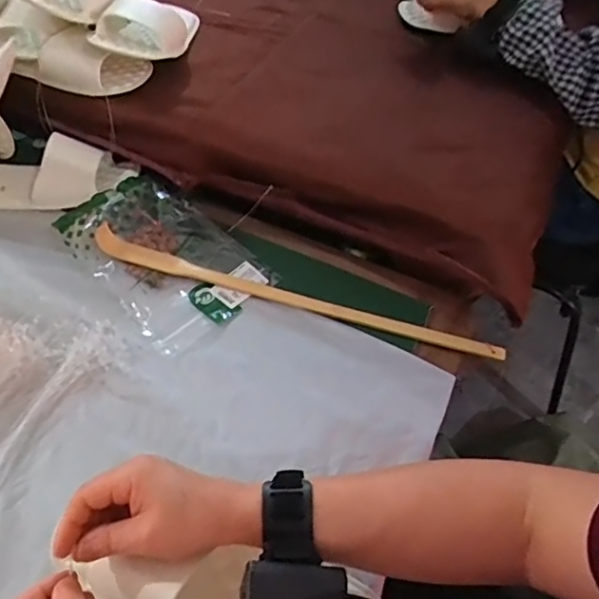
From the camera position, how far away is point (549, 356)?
134.7cm

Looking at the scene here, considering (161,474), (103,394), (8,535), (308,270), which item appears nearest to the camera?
(161,474)

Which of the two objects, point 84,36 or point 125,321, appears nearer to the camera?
point 125,321

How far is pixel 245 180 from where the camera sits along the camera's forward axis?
65.5 cm

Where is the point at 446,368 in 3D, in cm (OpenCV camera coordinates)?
(15.7, 7.3, 58.9)

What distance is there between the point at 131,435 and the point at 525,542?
1.147 ft

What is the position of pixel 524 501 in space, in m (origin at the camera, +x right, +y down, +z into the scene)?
(0.151, 0.135, 0.371)

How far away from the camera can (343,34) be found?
815 millimetres

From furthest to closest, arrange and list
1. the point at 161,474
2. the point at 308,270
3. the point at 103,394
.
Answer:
the point at 308,270
the point at 103,394
the point at 161,474

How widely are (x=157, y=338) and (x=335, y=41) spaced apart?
51.1 cm

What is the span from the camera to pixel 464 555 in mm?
379

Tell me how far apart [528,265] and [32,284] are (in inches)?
21.27

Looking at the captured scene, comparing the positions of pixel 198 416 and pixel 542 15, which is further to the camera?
pixel 542 15

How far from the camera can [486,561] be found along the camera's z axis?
0.379 meters

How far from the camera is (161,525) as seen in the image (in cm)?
37.1

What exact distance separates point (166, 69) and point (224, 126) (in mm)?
144

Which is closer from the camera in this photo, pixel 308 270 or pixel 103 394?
pixel 103 394

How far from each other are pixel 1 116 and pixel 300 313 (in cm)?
48.1

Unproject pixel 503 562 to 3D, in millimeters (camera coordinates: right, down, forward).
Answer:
(140, 181, 380)

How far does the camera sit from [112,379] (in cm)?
55.9

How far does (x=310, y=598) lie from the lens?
37.4 cm

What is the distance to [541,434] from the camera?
3.433ft

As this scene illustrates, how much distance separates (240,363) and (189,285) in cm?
12.1
